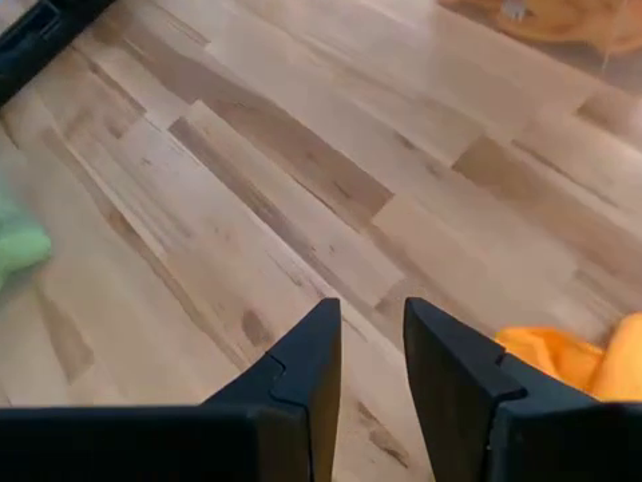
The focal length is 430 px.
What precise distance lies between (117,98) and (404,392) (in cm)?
42.3

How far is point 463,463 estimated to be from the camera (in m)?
0.070

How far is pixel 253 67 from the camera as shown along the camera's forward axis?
43.7 cm

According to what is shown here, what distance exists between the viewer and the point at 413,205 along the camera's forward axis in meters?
0.339

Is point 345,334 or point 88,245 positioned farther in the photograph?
point 88,245

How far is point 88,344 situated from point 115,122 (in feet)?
0.763

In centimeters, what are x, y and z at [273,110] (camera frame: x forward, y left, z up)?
(41.1, 4.4, 12.3)

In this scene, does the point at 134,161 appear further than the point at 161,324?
Yes

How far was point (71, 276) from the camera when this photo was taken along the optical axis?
41.1 centimetres

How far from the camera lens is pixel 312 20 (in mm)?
437

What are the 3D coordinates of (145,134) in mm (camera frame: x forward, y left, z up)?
(448, 179, 108)

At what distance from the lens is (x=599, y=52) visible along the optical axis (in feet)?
1.099

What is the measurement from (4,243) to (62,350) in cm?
10.8

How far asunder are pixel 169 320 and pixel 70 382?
0.334 feet

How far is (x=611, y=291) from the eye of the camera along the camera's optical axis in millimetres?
278

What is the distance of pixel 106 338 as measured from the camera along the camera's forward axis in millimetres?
377

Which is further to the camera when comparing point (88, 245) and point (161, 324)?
point (88, 245)
